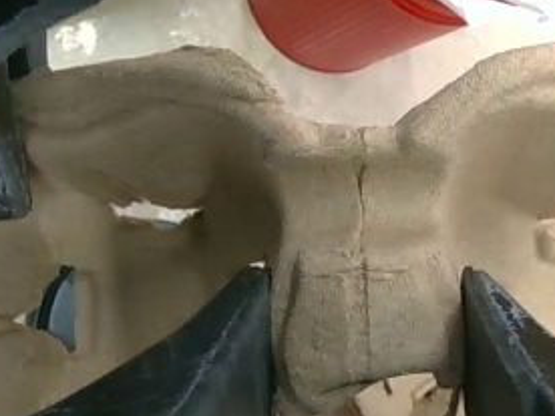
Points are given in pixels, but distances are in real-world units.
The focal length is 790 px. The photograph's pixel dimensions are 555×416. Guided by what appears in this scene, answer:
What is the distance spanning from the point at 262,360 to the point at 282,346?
1.2cm

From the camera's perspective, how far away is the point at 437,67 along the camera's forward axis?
19.61 inches

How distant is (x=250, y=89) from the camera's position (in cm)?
13.1

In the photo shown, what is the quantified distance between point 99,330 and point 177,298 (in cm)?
2.0

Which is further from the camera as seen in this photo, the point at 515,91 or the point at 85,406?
the point at 515,91

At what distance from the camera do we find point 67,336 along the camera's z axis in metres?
0.181

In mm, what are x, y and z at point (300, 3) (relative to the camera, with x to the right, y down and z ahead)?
(12, -105, 403)

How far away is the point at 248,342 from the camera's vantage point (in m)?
0.108

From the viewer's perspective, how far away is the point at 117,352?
0.183 metres

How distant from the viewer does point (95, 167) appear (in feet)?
0.501

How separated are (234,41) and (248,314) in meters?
0.356

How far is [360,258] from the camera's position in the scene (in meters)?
0.128

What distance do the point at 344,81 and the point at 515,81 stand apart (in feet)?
1.163

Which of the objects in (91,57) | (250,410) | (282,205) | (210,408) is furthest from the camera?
(91,57)

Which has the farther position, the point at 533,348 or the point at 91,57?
the point at 91,57

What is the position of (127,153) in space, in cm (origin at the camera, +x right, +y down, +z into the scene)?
(-2.7, -1.0, 14.9)

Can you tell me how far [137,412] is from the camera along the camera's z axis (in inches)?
3.23

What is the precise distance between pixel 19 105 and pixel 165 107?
2.7 centimetres

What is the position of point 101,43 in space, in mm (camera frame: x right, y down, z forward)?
(-92, -88, 432)

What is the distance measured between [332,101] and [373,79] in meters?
0.031

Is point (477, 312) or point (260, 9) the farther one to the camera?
point (260, 9)

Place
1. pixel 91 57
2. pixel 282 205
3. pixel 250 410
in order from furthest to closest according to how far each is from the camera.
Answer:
pixel 91 57, pixel 282 205, pixel 250 410

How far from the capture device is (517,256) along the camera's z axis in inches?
6.18
